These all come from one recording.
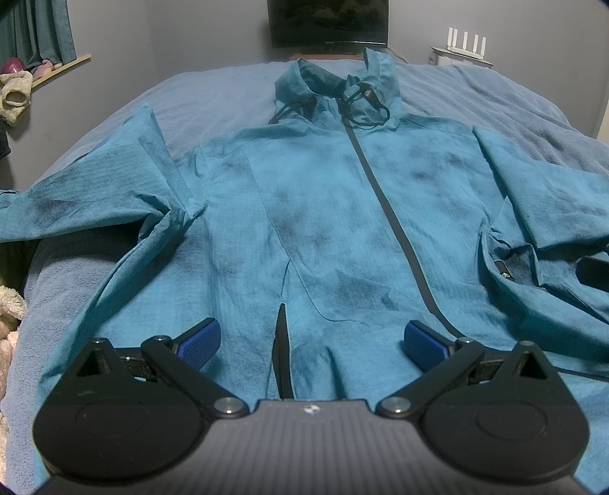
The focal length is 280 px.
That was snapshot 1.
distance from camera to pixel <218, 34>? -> 178.6 centimetres
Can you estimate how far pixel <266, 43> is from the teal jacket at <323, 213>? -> 223.2 centimetres
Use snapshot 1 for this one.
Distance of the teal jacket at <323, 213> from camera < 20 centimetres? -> no
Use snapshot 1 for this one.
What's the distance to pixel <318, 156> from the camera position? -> 49.4 centimetres
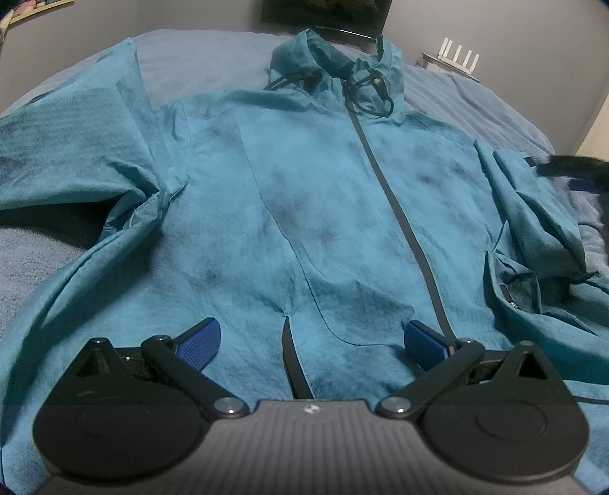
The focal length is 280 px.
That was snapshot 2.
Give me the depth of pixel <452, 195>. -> 41.9 centimetres
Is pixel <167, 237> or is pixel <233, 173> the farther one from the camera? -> pixel <233, 173>
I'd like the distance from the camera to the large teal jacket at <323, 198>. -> 34.7 centimetres
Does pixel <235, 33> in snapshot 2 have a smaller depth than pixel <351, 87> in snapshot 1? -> no
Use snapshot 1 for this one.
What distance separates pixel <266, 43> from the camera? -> 184.3 centimetres
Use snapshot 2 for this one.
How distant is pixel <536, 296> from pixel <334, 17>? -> 211.6 centimetres
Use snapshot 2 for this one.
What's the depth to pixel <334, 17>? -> 149.8 centimetres
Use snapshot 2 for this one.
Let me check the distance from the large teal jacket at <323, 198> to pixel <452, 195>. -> 22.8 centimetres
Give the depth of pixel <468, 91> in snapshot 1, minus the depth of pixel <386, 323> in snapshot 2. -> 52.4 centimetres
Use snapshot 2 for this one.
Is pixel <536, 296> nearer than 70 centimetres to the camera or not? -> yes
